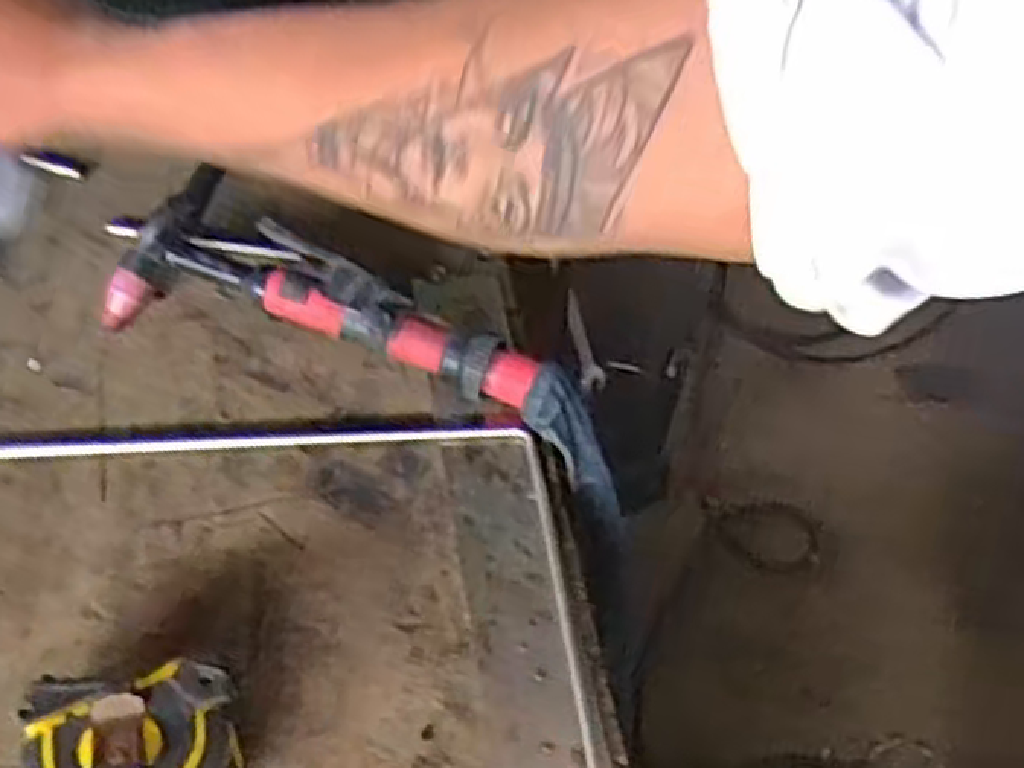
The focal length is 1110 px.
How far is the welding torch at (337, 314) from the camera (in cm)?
52.0
